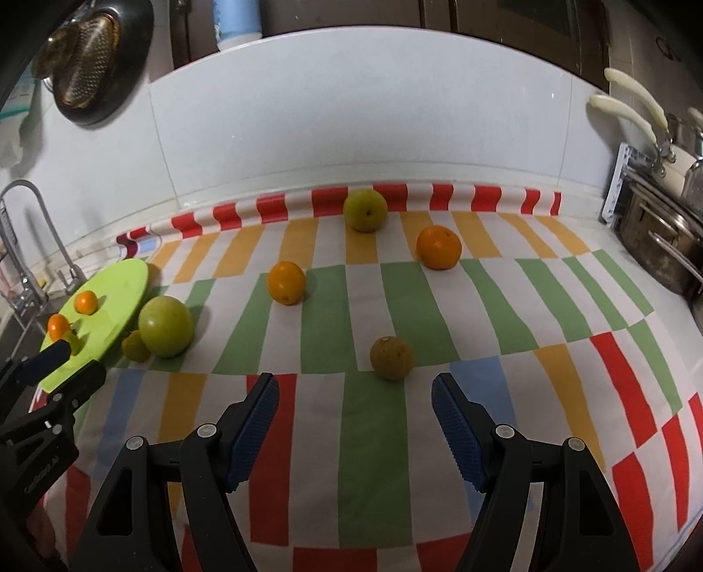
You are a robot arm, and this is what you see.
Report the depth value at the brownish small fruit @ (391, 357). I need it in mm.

Roughly 155mm from the viewpoint.

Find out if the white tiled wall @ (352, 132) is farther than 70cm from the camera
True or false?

false

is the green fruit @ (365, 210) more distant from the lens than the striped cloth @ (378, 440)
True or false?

true

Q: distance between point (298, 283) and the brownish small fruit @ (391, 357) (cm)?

They're about 9.9cm apart.

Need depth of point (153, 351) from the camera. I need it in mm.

173mm.

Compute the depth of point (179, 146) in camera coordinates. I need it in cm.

The depth is 26.2cm.

